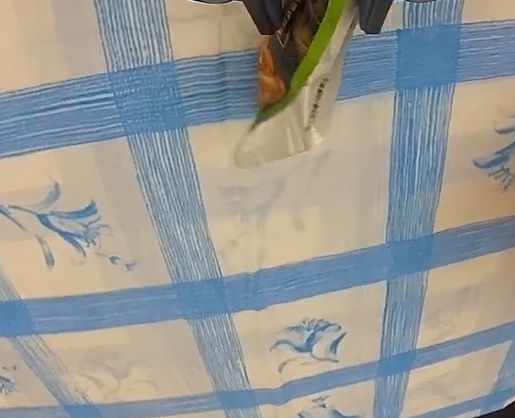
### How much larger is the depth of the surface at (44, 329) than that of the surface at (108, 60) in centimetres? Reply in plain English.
From the camera, the surface at (44, 329) is more distant than the surface at (108, 60) by 10 centimeters.

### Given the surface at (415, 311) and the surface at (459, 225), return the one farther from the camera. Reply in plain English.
Of the pair the surface at (415, 311) and the surface at (459, 225), the one farther out is the surface at (415, 311).

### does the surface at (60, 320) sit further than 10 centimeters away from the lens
yes

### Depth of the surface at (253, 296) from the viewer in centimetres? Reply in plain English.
The surface at (253, 296) sits 28 centimeters from the camera.

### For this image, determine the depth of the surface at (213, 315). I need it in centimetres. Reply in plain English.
From the viewpoint of this photo, the surface at (213, 315) is 28 centimeters away.

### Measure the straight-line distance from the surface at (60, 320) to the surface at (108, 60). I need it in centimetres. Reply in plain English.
The distance separating the surface at (60, 320) and the surface at (108, 60) is roughly 16 centimeters.

